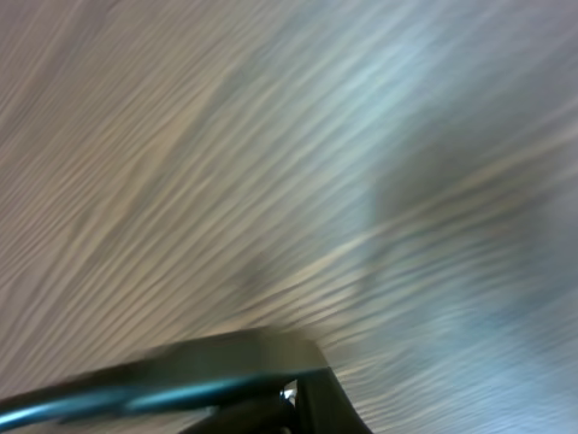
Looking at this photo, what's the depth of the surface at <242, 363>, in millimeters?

270 millimeters

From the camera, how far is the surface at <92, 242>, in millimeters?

292 millimeters

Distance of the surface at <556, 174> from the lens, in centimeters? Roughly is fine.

18 centimeters

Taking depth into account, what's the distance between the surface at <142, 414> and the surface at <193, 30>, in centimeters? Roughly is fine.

29 centimeters

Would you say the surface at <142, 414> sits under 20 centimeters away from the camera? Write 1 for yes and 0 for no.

0

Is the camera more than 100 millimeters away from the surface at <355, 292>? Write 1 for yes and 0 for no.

1

